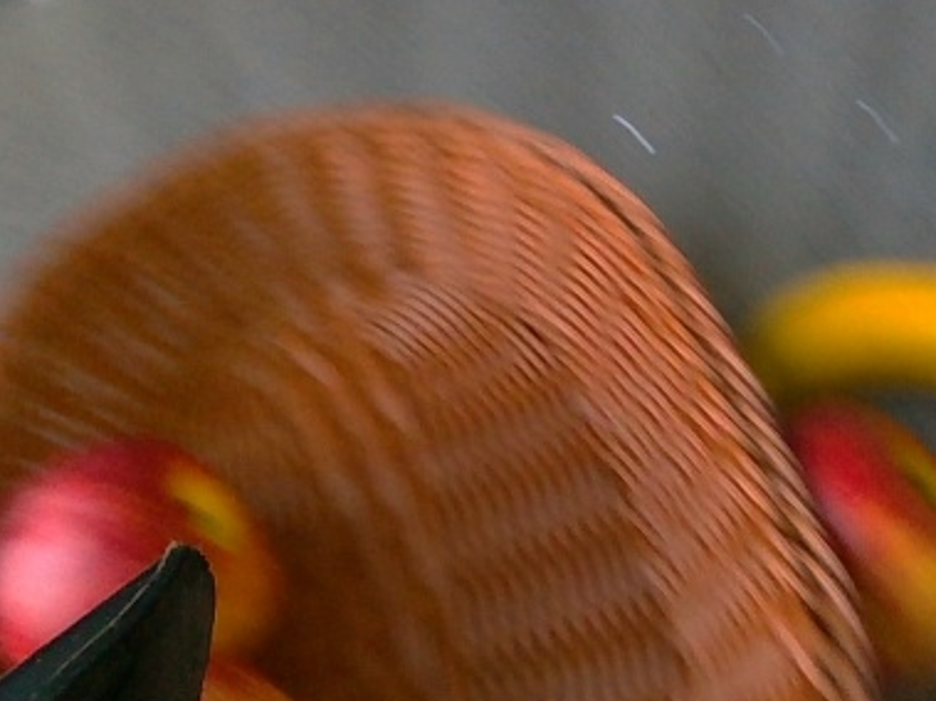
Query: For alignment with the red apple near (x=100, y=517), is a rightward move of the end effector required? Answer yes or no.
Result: no
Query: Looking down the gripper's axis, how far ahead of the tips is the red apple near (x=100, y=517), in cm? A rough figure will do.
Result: 11 cm or so.
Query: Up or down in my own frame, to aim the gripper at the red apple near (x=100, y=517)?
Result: Move the gripper down.
